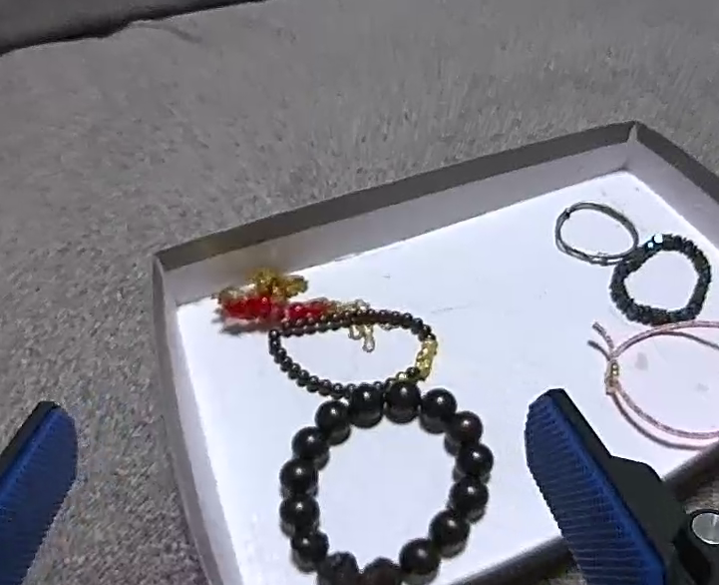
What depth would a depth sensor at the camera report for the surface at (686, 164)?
roughly 12.4 in

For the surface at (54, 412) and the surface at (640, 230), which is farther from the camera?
the surface at (640, 230)

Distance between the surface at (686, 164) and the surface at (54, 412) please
roughly 13.3 in

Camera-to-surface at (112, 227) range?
roughly 13.5 in

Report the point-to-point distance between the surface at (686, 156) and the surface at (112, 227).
roughly 13.4 in

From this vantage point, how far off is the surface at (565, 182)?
roughly 13.7 in

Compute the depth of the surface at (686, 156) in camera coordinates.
roughly 12.4 in

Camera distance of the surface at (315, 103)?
roughly 17.4 in

